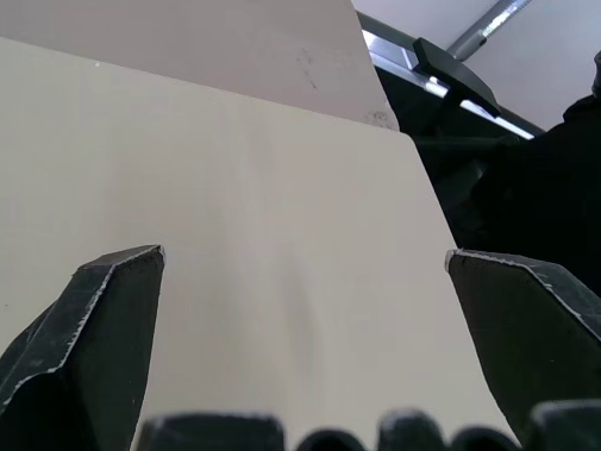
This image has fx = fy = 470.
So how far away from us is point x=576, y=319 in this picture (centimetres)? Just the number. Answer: 6.6
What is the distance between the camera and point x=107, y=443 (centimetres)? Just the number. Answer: 6.4
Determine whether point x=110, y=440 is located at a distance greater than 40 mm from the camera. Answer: yes
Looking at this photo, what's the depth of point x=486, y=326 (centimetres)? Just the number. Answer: 8.8
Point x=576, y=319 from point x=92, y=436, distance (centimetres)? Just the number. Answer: 6.8
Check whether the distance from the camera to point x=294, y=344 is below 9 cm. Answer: no
